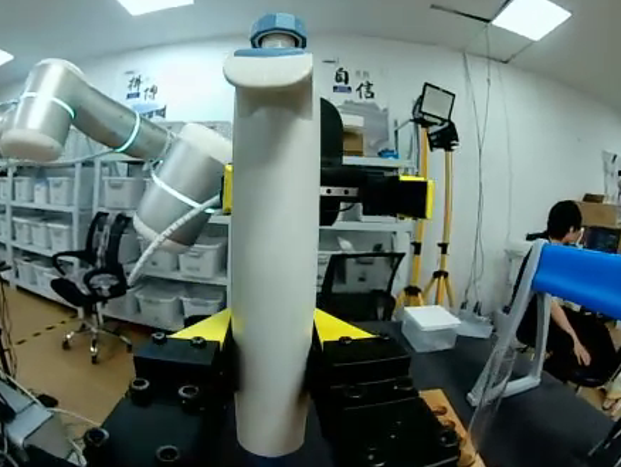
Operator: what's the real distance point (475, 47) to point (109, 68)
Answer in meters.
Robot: Around 3.791 m.
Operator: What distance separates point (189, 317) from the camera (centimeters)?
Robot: The camera is 183.6 cm from point (189, 317).
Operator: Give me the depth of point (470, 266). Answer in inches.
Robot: That's 97.1 in.
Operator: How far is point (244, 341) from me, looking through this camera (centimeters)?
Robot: Estimated at 8.1 cm.
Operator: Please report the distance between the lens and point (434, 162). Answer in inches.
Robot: Somewhere near 93.0 in.
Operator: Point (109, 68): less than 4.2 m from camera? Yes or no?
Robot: yes
